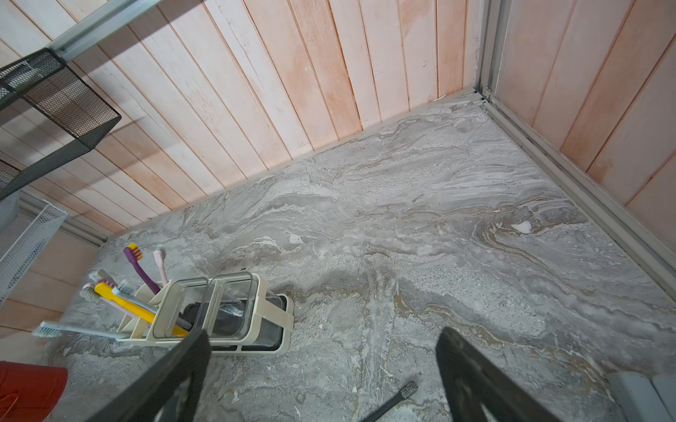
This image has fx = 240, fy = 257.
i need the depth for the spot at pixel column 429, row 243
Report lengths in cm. Roughly 36.5 cm.
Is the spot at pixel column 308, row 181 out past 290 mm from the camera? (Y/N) Y.
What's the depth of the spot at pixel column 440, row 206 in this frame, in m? Roughly 0.392 m.
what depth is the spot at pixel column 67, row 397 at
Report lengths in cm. Roughly 47.1 cm.
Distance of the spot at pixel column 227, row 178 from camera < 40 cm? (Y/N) N.
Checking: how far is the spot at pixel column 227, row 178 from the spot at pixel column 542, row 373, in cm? Roughly 69.9 cm.
